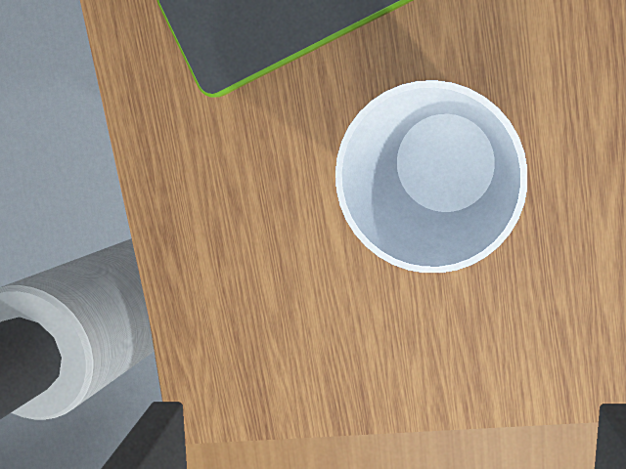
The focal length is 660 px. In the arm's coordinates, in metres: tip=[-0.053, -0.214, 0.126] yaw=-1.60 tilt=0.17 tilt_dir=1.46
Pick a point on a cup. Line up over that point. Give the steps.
Cup: pixel (431, 176)
Going straight down, the gripper lands at: (458, 246)
Offset right in the image ≈ -0.020 m
Offset up in the image ≈ 0.027 m
Image right, in the arm's axes = (cos(yaw), sin(yaw)) = (cos(-1.60), sin(-1.60)) = (-0.029, -1.000)
Image up, in the arm's axes = (-sin(yaw), cos(yaw)) = (1.000, -0.029)
Move = offset right × image right + offset up × image up = -0.020 × (-0.029, -1.000) + 0.027 × (1.000, -0.029) = (0.028, 0.019) m
Target = tip + move = (-0.053, -0.214) + (0.028, 0.019) = (-0.025, -0.195) m
Length of the move = √(0.028² + 0.019²) = 0.034 m
Lined up before the move (within 0.02 m)? 0.034 ≥ 0.02, so no
